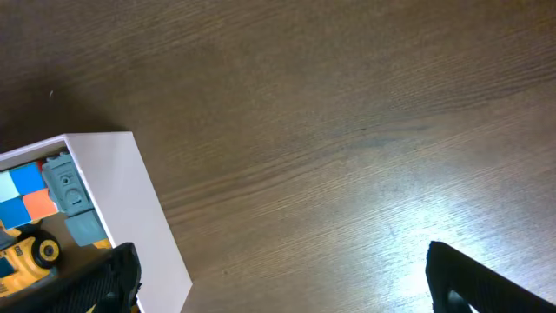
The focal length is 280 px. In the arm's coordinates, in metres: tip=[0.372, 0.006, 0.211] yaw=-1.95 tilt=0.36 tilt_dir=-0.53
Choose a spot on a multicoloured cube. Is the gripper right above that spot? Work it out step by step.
Multicoloured cube: at (28, 205)
Going straight down, the gripper lands at: (265, 171)
Error right in the picture ≈ -0.217 m
Error up in the picture ≈ -0.024 m
Picture right, in the arm's axes = (cos(yaw), sin(yaw)) = (cos(-1.95), sin(-1.95)) = (-0.370, -0.929)
Picture up, in the arm's axes = (-sin(yaw), cos(yaw)) = (0.929, -0.370)
Move = error right · picture right + error up · picture up = -0.217 · (-0.370, -0.929) + (-0.024) · (0.929, -0.370) = (0.058, 0.210) m
New position = tip + move = (0.372, 0.006) + (0.058, 0.210) = (0.430, 0.216) m
Length of the move = √(0.058² + 0.210²) = 0.218 m
Lined up (within 0.02 m)? 0.218 ≥ 0.02, so no
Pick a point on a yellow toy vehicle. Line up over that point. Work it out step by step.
Yellow toy vehicle: at (29, 256)
Going straight down, the gripper lands at: (265, 171)
Error right in the picture ≈ -0.231 m
Error up in the picture ≈ -0.079 m
Picture right, in the arm's axes = (cos(yaw), sin(yaw)) = (cos(-1.95), sin(-1.95)) = (-0.370, -0.929)
Picture up, in the arm's axes = (-sin(yaw), cos(yaw)) = (0.929, -0.370)
Move = error right · picture right + error up · picture up = -0.231 · (-0.370, -0.929) + (-0.079) · (0.929, -0.370) = (0.012, 0.244) m
New position = tip + move = (0.372, 0.006) + (0.012, 0.244) = (0.384, 0.250) m
Length of the move = √(0.012² + 0.244²) = 0.244 m
Lined up already (within 0.02 m)? 0.244 ≥ 0.02, so no
